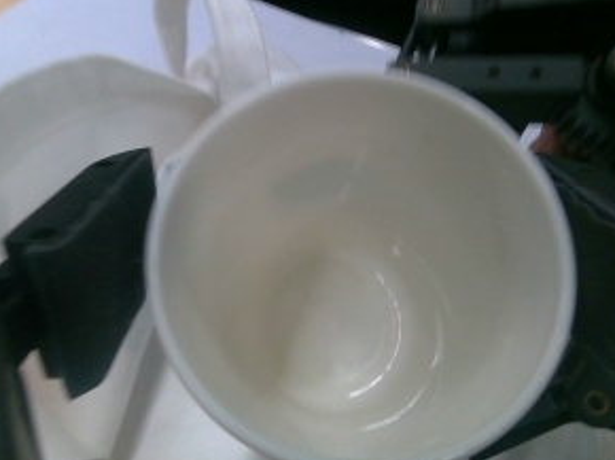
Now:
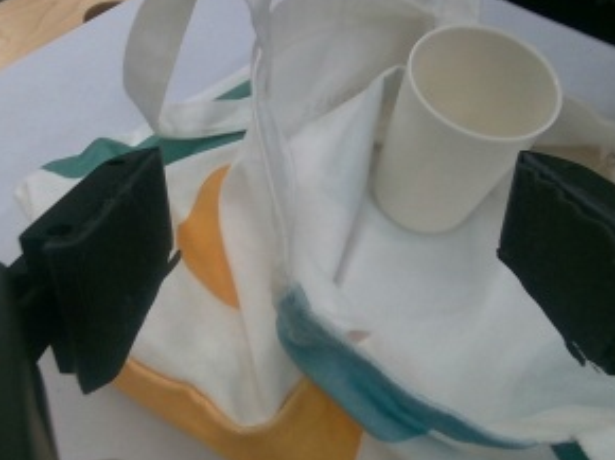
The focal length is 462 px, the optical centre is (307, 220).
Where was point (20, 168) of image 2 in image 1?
out of view
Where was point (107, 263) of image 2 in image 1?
on the gripper
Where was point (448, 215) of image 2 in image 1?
hidden
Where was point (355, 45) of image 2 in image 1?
[136, 125]
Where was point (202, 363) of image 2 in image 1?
out of view
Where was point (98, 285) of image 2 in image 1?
on the gripper
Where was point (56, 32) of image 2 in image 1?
out of view
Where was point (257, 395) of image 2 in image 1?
out of view
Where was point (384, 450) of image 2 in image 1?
out of view
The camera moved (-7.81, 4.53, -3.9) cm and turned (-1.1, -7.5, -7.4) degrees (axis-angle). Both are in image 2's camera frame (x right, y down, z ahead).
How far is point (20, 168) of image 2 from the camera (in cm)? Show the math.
Same point in image 1: out of view, so can't triangulate
Depth ≈ 28.3 cm
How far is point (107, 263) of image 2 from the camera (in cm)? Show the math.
Same point in image 1: it moves with the camera, so can't triangulate
Depth ≈ 7.9 cm
